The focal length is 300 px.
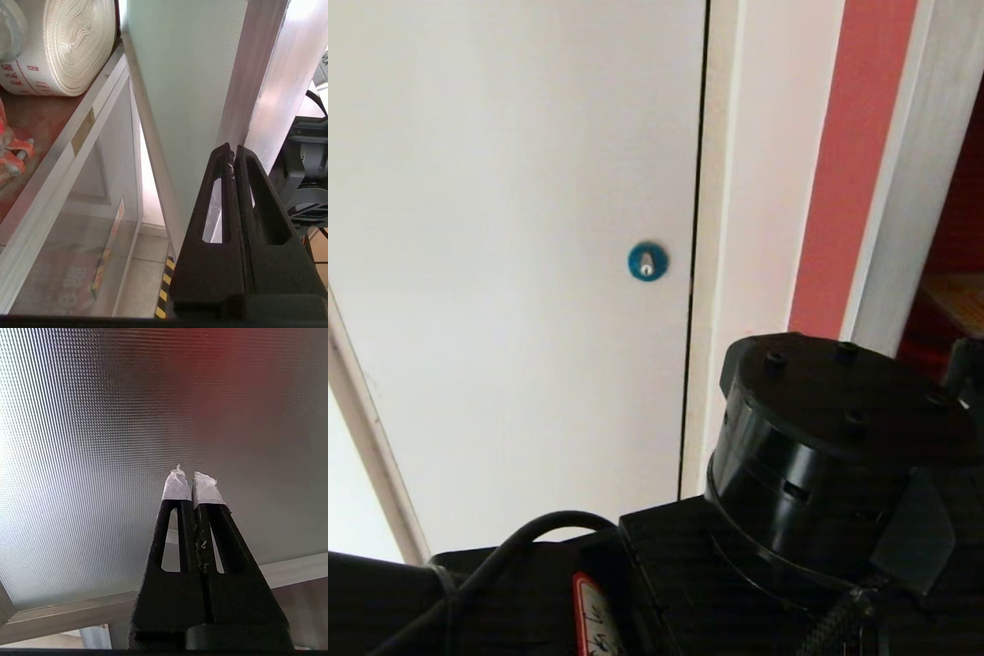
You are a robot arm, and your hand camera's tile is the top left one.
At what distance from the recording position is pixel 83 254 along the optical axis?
0.64 metres

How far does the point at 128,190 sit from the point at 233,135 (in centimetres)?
81.2

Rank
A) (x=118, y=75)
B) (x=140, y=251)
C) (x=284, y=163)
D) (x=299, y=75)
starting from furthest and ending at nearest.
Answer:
(x=140, y=251), (x=118, y=75), (x=284, y=163), (x=299, y=75)

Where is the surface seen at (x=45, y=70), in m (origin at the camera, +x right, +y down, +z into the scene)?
(-0.171, -0.137, 0.462)

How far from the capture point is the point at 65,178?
504 mm

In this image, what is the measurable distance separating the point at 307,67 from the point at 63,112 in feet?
1.55

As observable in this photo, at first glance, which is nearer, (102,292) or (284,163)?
(284,163)

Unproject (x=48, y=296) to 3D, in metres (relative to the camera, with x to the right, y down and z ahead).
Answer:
(-0.184, 0.216, 0.508)

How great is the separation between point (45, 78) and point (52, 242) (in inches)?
9.96

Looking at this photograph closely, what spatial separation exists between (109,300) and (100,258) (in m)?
0.25

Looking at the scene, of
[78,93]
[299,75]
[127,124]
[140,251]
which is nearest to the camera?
[299,75]

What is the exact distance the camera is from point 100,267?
777 mm

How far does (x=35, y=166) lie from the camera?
461 millimetres

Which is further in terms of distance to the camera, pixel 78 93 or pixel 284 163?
pixel 78 93

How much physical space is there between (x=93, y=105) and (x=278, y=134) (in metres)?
0.46

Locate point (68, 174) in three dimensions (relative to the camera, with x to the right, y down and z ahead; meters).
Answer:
(-0.154, 0.017, 0.512)

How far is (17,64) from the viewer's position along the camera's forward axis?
1.523 ft

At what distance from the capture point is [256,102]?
0.12 m

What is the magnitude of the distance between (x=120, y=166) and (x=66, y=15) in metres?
0.41

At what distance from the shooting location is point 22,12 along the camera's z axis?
43.2 cm

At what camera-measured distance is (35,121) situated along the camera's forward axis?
511mm

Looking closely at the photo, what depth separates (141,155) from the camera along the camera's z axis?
968 mm

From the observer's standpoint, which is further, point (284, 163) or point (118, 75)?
point (118, 75)
